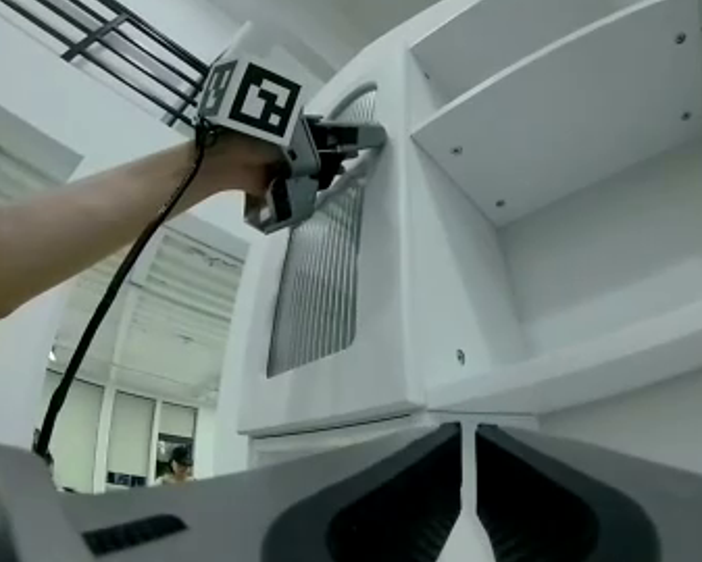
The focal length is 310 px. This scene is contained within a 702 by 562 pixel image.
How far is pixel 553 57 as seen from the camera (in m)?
0.249

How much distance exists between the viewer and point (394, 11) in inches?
136.90

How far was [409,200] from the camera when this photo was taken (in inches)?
12.36

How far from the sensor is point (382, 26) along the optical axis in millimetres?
3675

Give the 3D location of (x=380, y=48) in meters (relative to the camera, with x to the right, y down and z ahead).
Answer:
(0.090, -1.534, 1.855)

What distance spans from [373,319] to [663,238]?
388mm

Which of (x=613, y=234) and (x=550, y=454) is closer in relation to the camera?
(x=550, y=454)

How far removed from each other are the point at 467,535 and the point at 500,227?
46.1 centimetres

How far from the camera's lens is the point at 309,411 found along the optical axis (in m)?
0.293

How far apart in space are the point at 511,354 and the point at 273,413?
28.2cm

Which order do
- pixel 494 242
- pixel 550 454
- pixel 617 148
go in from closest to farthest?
pixel 550 454 < pixel 617 148 < pixel 494 242

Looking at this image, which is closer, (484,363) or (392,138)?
(484,363)

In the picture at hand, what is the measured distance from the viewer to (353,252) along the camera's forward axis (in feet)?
1.152

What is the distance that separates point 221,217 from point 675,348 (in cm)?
205.7

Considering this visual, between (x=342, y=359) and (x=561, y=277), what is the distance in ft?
1.078

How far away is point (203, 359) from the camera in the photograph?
438.8 centimetres

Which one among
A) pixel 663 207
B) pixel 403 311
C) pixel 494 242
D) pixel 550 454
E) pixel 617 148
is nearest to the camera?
pixel 550 454

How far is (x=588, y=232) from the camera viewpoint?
14.43 inches

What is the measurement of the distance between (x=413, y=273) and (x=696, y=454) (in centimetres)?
36.7

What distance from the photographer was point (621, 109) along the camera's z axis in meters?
0.269

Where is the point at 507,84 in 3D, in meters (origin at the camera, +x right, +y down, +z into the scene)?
(0.161, -0.228, 0.291)

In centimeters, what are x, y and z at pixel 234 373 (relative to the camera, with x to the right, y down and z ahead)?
(-50.4, 38.2, 137.4)

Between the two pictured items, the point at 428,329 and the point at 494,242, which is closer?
the point at 428,329
